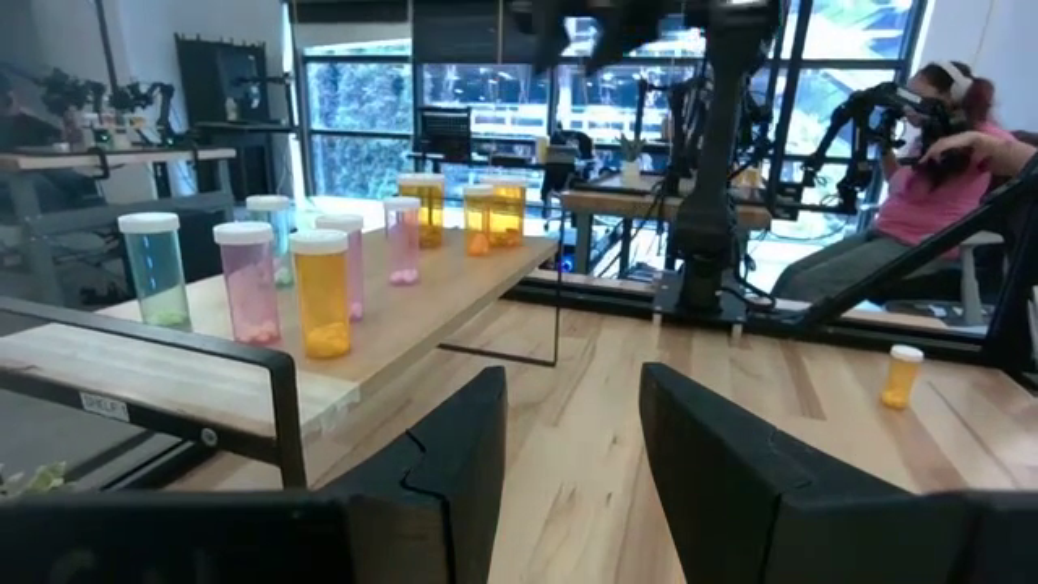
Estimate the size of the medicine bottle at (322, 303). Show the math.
Physical span ≈ 6.4 cm
Edges: (318, 229), (325, 358)
Span in pixels = √((325 − 318)² + (358 − 229)²) = 129 px
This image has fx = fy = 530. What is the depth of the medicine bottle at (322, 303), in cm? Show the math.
Depth = focal length × physical span ÷ span in pixels = 530 × 6.4 ÷ 129 = 26.3 cm
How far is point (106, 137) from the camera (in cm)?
292.4
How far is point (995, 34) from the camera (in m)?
3.331
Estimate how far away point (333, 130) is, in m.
4.653
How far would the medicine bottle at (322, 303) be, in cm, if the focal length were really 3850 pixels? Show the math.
Depth = focal length × physical span ÷ span in pixels = 3850 × 6.4 ÷ 129 = 191.0 cm
